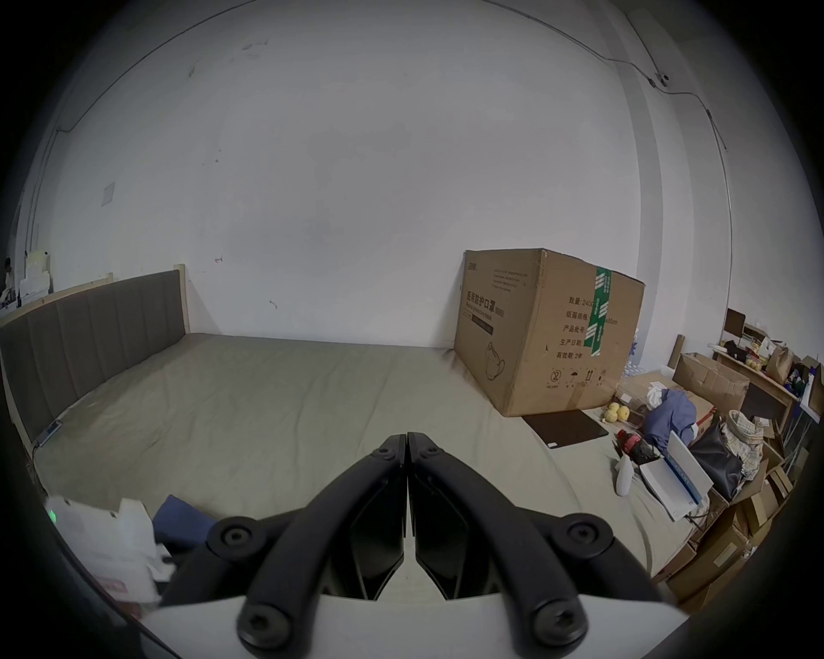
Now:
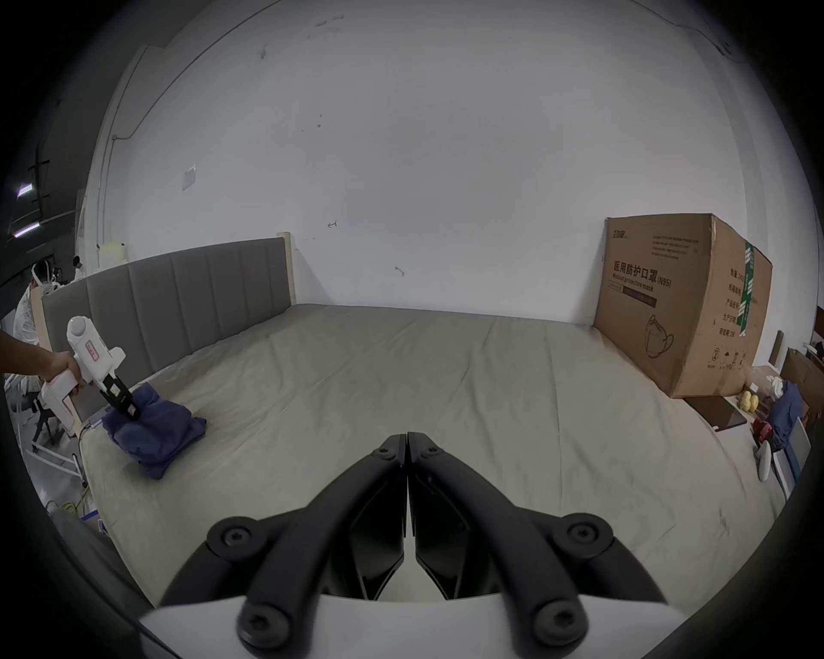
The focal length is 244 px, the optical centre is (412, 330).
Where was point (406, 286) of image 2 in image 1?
[279, 317]
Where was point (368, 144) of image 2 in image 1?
[254, 184]
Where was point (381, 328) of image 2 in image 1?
[251, 359]
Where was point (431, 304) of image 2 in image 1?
[301, 333]
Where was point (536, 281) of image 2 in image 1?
[394, 311]
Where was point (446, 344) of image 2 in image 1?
[297, 373]
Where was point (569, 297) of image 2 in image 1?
[427, 324]
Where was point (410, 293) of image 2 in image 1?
[283, 324]
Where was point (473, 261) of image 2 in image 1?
[336, 294]
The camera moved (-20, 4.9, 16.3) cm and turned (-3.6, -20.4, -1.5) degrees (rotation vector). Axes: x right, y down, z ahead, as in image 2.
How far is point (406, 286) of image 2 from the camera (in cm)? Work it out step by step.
In image 1: (279, 317)
Lens distortion: too large to triangulate
Depth by eye ~ 106.3 cm
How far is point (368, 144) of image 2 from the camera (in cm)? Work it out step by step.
In image 1: (254, 184)
Lens distortion: too large to triangulate
Depth by eye ~ 86.4 cm
